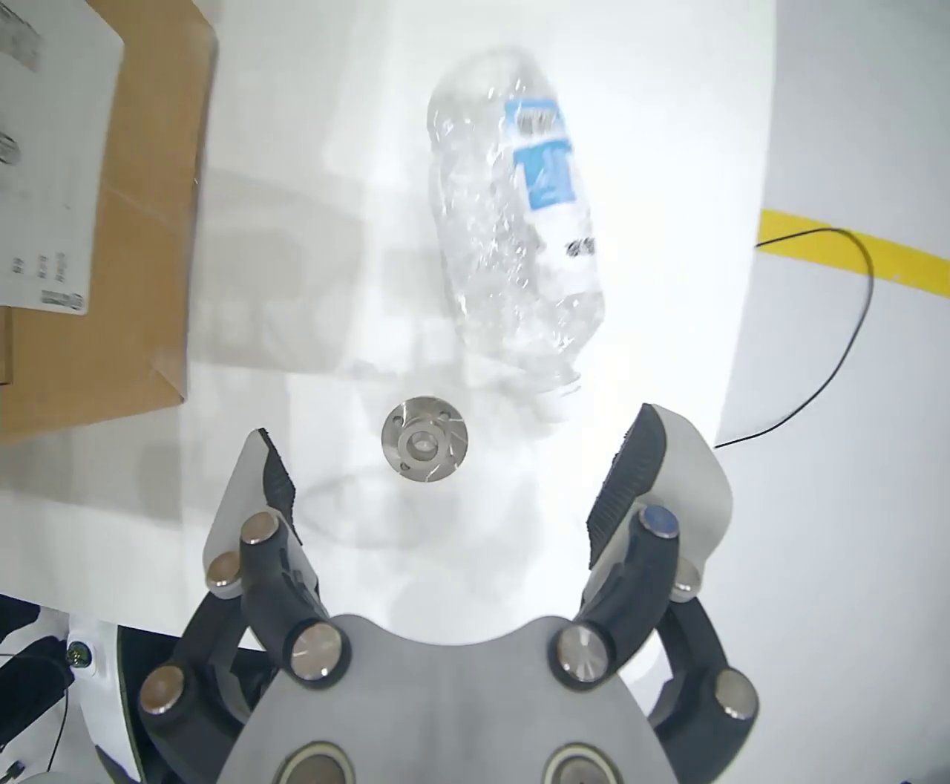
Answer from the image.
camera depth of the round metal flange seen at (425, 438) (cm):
24.0
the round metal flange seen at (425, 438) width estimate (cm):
5.7
